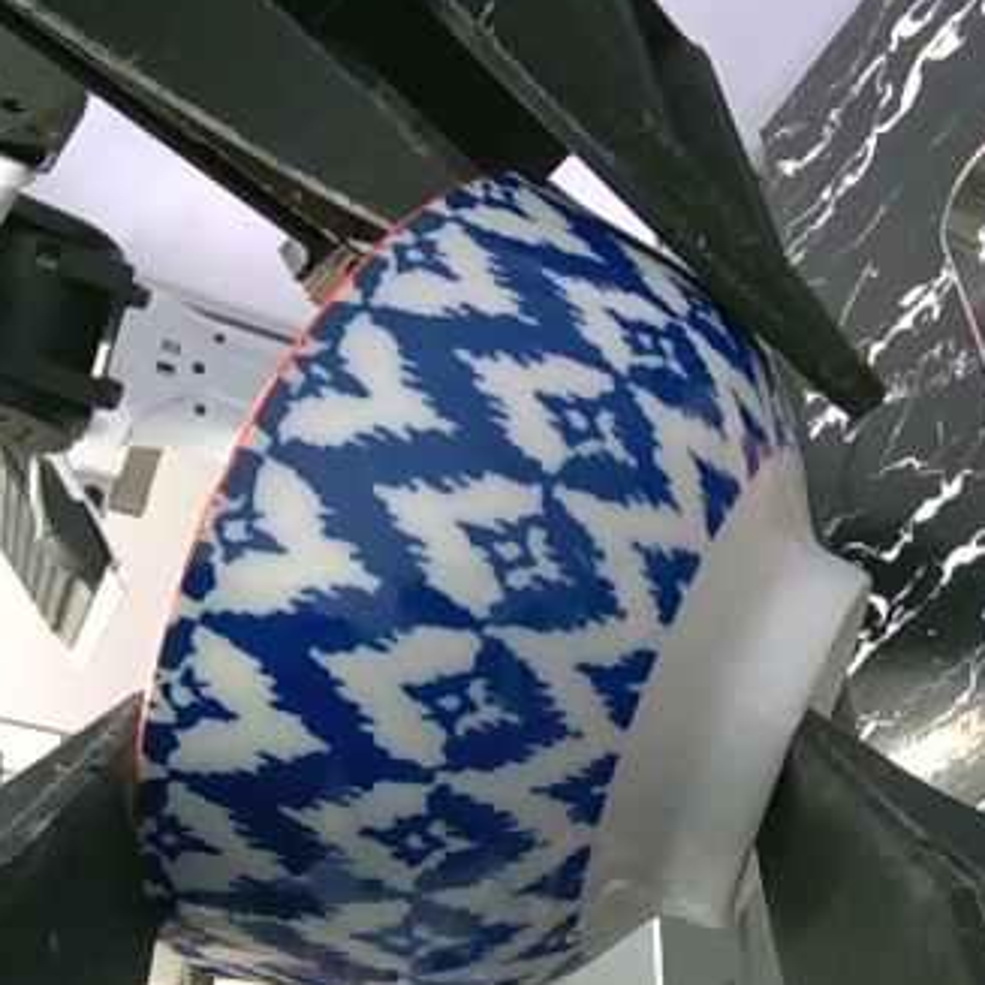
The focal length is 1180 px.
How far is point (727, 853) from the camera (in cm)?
9.5
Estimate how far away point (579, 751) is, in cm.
11.7
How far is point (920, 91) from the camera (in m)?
0.60
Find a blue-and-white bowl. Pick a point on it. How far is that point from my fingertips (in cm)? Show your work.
Where the fingertips would meet: at (467, 709), depth ≈ 14.9 cm
Blue-and-white bowl: at (465, 540), depth ≈ 11.3 cm
Ahead = object depth - fingertip depth = 11.3 - 14.9 = -3.6 cm
Right of the fingertips ≈ 0.0 cm
Down from the fingertips ≈ -2.1 cm
Distance = sqrt(ahead^2 + right^2 + down^2) = sqrt((-3.6)^2 + 0.0^2 + (-2.1)^2) = 4.2 cm
